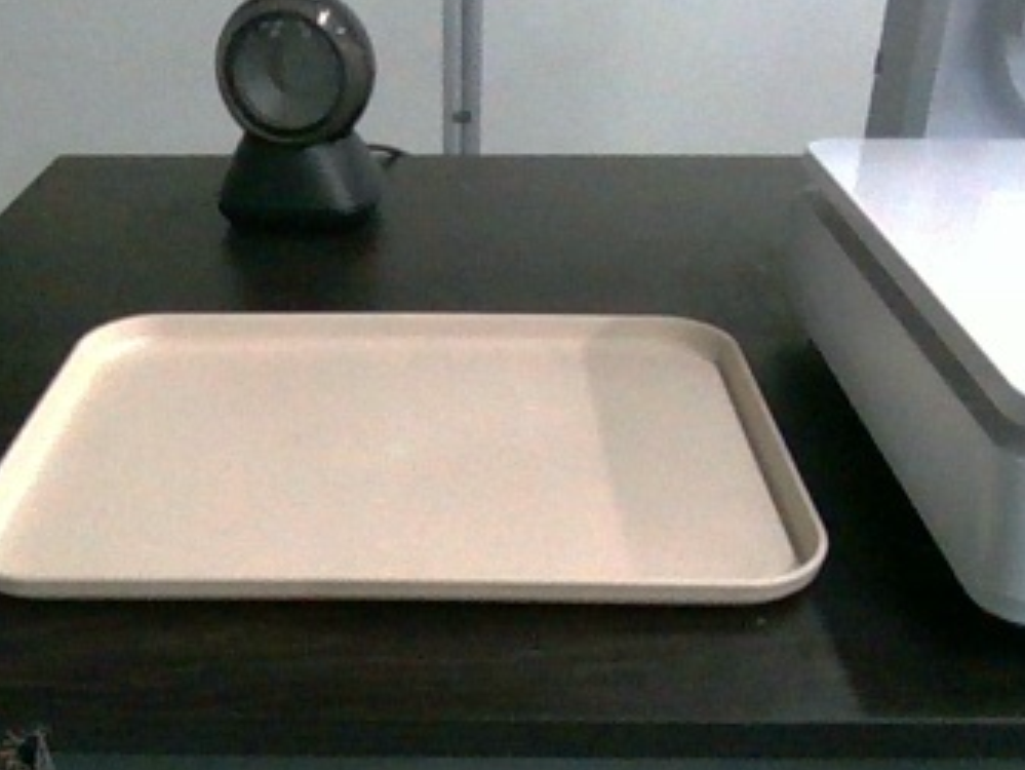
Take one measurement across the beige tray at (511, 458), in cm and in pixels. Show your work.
Actual size ≈ 30.1 cm
Edges: (8, 453), (790, 461)
Size in the image = √((790 - 8)² + (461 - 453)²) = 782 px
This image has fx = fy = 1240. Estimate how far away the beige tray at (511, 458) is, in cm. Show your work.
Depth = focal length × actual size / size in the image = 1240 × 30.1 / 782 = 47.7 cm
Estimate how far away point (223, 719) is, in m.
0.371
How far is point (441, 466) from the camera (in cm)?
49.0
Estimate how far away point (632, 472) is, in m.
0.485
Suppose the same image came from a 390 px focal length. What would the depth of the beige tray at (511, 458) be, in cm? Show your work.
Depth = focal length × actual size / size in the image = 390 × 30.1 / 782 = 15.0 cm
